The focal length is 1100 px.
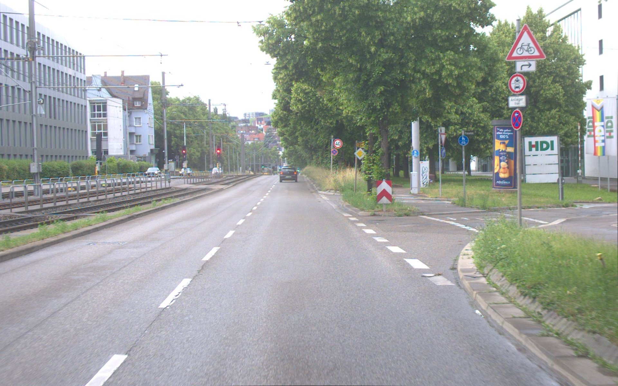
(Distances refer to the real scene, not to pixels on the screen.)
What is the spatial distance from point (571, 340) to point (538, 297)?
6.57 feet

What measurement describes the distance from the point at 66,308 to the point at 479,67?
2723 cm

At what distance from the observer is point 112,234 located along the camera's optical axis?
83.3 feet

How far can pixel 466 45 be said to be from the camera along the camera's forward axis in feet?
123

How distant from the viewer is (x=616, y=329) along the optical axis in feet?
28.8

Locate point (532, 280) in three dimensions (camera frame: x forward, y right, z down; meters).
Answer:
(12.29, 2.52, 1.01)

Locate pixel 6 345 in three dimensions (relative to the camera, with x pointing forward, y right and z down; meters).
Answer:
(9.64, -2.62, 1.36)

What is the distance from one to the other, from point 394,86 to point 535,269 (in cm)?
2456

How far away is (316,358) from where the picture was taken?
9.08 m

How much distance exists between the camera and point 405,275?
15834mm

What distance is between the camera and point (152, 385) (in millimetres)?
8057

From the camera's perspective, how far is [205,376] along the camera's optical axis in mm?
8331

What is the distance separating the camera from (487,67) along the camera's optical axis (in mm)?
37650

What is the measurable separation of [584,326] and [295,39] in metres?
30.2

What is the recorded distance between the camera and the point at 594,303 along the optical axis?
10.6 meters

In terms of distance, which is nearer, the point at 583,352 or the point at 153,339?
the point at 583,352

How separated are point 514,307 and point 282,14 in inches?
1150

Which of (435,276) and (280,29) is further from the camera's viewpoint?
(280,29)

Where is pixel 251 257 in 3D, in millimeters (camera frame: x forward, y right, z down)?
(18490, -936, 1143)

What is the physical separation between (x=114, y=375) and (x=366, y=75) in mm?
30092

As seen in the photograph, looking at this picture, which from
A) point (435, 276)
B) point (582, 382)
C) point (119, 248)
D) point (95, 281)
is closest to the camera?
point (582, 382)

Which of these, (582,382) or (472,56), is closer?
(582,382)

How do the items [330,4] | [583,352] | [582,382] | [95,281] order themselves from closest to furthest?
[582,382]
[583,352]
[95,281]
[330,4]
